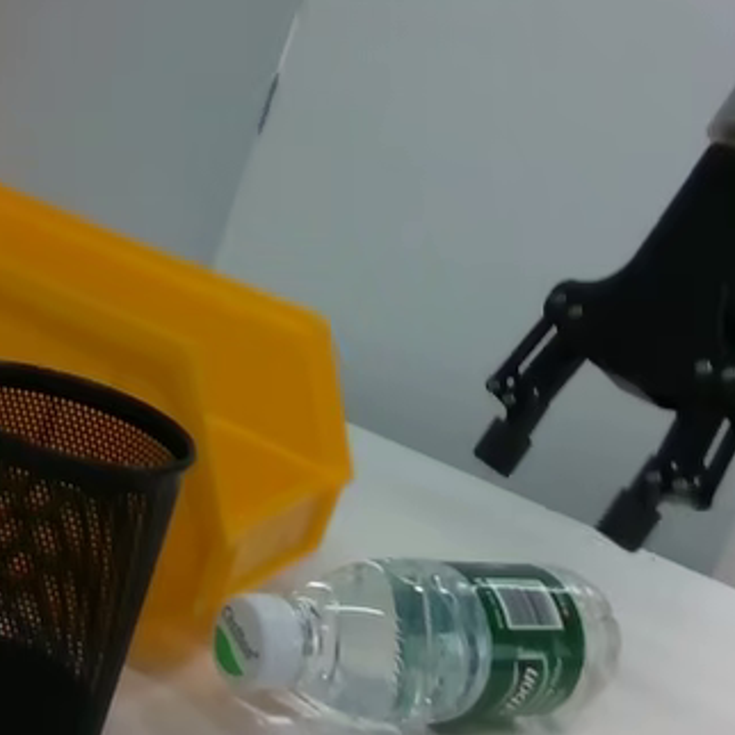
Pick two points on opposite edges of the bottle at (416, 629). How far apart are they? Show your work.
True size ≈ 6.1 cm
Edge pixels: (412, 729), (420, 560)
Size in pixels = √((420 − 412)² + (729 − 560)²) = 169 px
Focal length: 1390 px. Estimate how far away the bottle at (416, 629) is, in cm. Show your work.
Distance from the camera = focal length × true size / size in pixels = 1390 × 6.1 / 169 = 50.2 cm
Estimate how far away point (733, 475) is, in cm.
93.2
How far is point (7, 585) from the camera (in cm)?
39.3
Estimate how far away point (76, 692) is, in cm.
41.0
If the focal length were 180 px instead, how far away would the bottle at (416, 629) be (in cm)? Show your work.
Distance from the camera = focal length × true size / size in pixels = 180 × 6.1 / 169 = 6.5 cm
